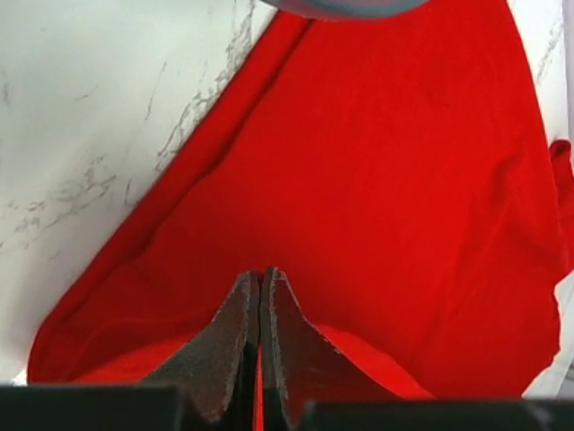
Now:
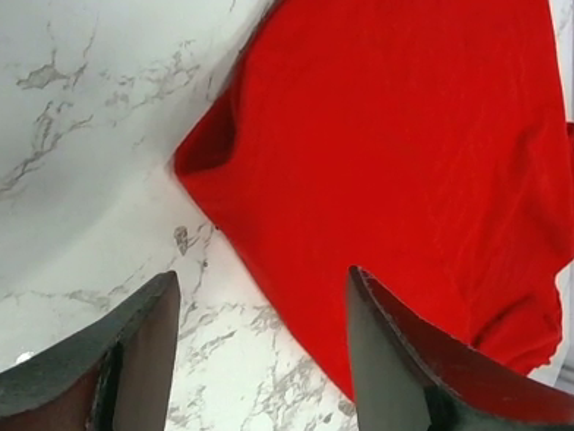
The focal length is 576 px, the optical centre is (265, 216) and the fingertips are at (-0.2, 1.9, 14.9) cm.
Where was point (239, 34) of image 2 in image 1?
[158, 138]
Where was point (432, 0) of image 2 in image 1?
[383, 62]
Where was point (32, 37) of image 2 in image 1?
out of view
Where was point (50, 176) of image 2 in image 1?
out of view
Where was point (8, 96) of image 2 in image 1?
out of view
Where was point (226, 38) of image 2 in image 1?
[143, 144]
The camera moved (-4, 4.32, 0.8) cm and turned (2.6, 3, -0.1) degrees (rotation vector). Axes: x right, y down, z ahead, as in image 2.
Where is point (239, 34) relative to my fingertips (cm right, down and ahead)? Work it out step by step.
Match in image 1: (158, 138)
Lens distortion: small
Without the rotation = (158, 138) rotated by (-2.6, -3, 0.1) degrees = (127, 164)
Shift in y = 164 − 34 = 130 px
Pixels from centre = 164 − 216 = -52 px
Depth = (focal length × move down − pixels from centre × move ahead) / shift = (576 × 4.32 − (-52) × 0.8) / 130 = (2488.32 − (-41.6)) / 130 = 2529.92 / 130 = 19.5 cm
Right of the camera = (x − centre x) × depth / focal length = (239 − 265) × 19.5 / 576 = -0.9 cm
Down from the camera = (y − centre y) × depth / focal length = (34 − 216) × 19.5 / 576 = -6.2 cm
From the fingertips = (right, down, depth) − fingertips = (-0.9, -6.2, 19.5) − (-0.2, 1.9, 14.9) = (-0.7, -8.1, 4.6) cm
Between the fingers? no
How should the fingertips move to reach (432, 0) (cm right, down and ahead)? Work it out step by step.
Match in image 1: (383, 62)
Lens distortion: small
Without the rotation = (383, 62) rotated by (-2.6, -3, 0.1) degrees = (351, 91)
Shift in y = 91 − 0 = 91 px
Pixels from centre = 91 − 216 = -125 px
Depth = (focal length × move down − pixels from centre × move ahead) / shift = (576 × 4.32 − (-125) × 0.8) / 91 = (2488.32 − (-100)) / 91 = 2588.32 / 91 = 28.4 cm
Right of the camera = (x − centre x) × depth / focal length = (432 − 265) × 28.4 / 576 = 8.2 cm
Down from the camera = (y − centre y) × depth / focal length = (0 − 216) × 28.4 / 576 = -10.6 cm
From the fingertips = (right, down, depth) − fingertips = (8.2, -10.6, 28.4) − (-0.2, 1.9, 14.9) = (8.4, -12.5, 13.5) cm
Between the fingers? no
